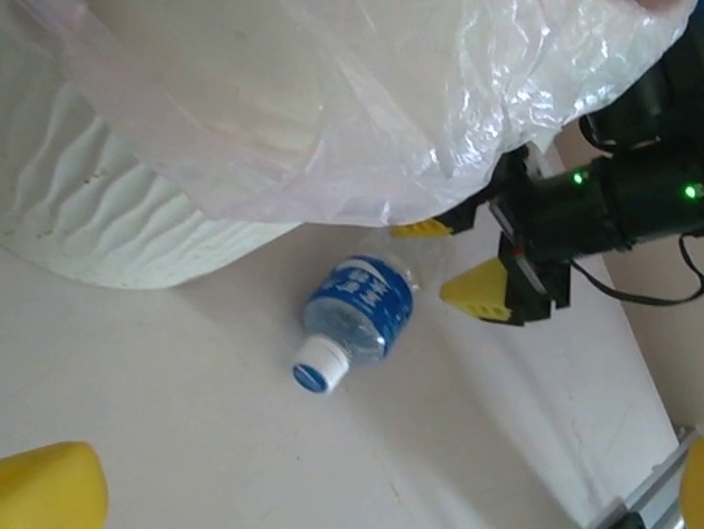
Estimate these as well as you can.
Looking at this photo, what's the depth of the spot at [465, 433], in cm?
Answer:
48.9 cm
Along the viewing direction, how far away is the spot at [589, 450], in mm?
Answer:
585 mm
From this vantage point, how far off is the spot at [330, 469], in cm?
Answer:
40.2 cm
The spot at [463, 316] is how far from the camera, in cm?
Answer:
53.5 cm
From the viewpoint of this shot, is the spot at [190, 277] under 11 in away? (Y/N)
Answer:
N
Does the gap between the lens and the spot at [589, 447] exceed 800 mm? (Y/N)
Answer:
N
